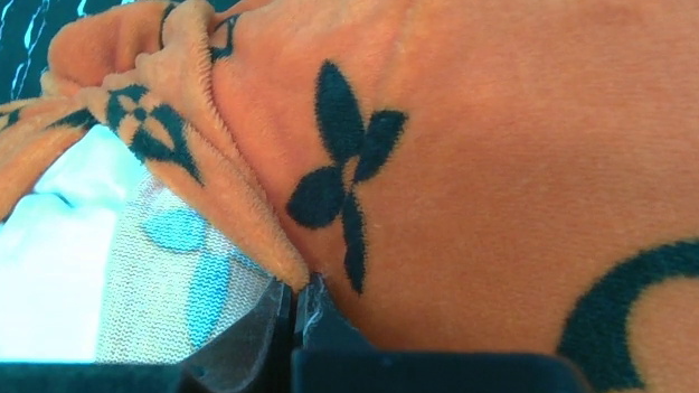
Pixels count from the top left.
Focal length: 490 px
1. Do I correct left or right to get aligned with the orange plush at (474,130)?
Right.
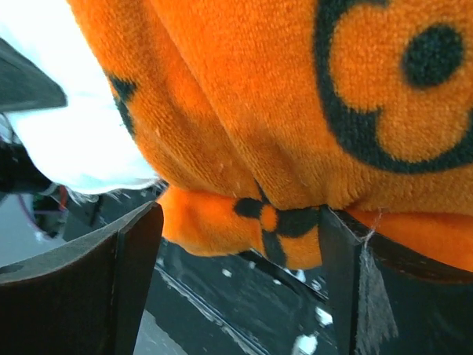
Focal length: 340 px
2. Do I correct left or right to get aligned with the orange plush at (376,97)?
Right.
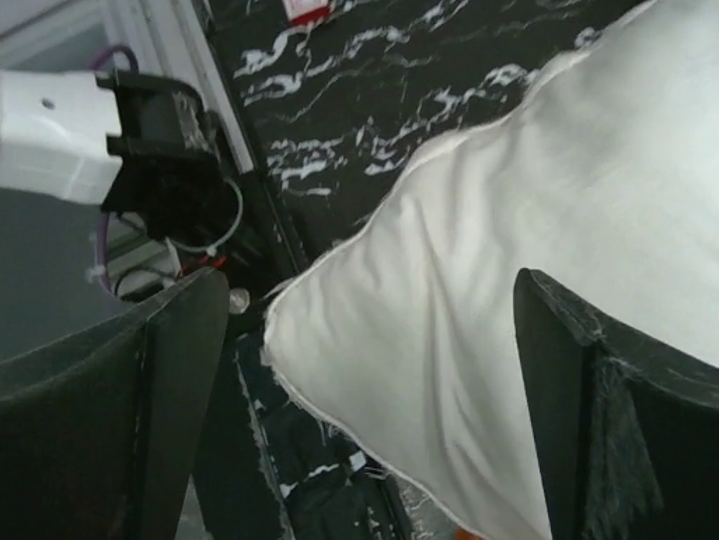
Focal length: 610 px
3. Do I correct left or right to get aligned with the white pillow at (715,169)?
Right.
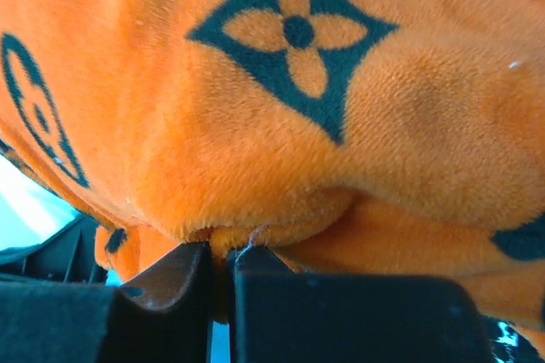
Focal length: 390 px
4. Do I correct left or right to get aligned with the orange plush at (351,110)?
Right.
